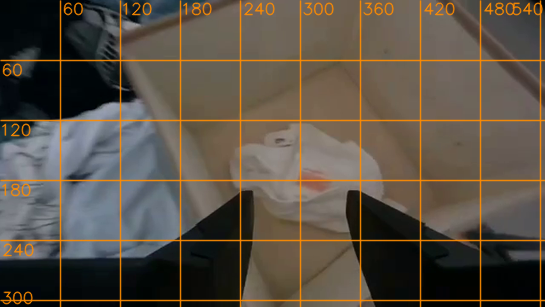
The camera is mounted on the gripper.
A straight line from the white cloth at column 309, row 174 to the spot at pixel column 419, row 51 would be 0.191 m long.
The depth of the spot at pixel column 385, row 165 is 0.405 m.
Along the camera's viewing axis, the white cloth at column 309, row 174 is 0.363 m out.
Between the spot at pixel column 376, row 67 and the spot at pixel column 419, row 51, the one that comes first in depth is the spot at pixel column 419, row 51.
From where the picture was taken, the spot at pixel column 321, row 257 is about 0.368 m away.
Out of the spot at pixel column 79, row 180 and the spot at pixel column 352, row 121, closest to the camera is the spot at pixel column 79, row 180.
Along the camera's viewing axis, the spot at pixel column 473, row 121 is 0.288 m out.
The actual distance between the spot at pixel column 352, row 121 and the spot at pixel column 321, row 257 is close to 0.206 m.
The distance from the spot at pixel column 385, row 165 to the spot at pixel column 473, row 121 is 0.135 m.
